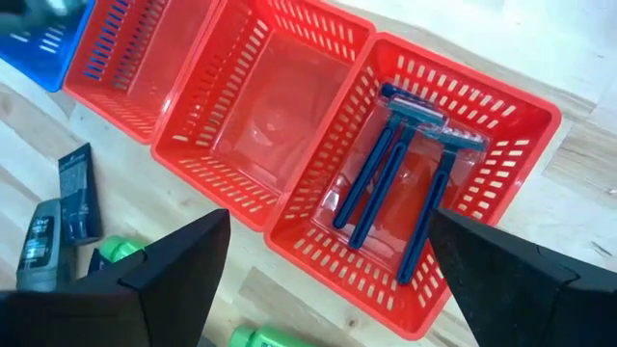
Starting at the blue razor near <457, 139> in the picture, which horizontal direction leads away from the green bottle near <119, 246>, left or right?
a: right
b: left
-> a: right
After a left-right flip of the image, is the green bottle near <119, 246> to the right or left of the blue razor near <457, 139>?
a: left
b: right
-> b: right
